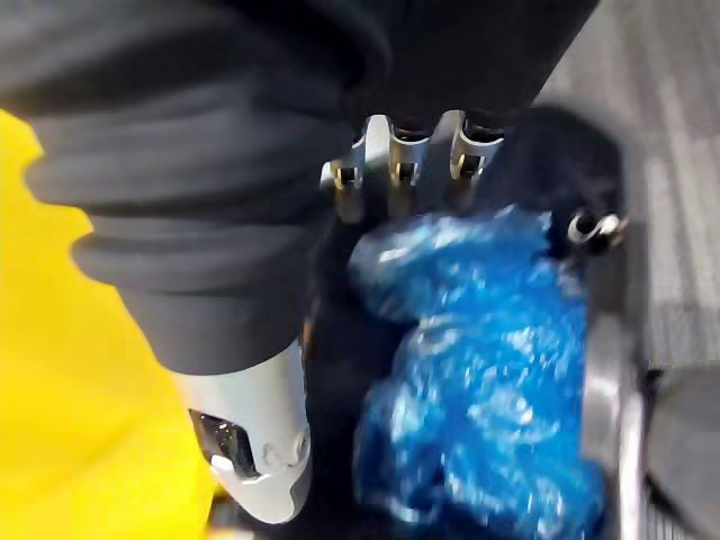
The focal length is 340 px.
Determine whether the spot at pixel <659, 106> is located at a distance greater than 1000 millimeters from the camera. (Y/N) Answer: N
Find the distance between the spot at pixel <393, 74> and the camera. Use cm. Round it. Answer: It's roughly 7 centimeters from the lens.
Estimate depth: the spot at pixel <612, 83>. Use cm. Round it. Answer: Roughly 62 centimeters.
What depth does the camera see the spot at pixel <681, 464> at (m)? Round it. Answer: About 0.16 meters.
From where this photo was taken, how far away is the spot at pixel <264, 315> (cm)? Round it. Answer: About 6 centimeters from the camera.
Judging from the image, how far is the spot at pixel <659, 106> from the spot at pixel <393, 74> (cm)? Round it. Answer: About 77 centimeters, straight-line.
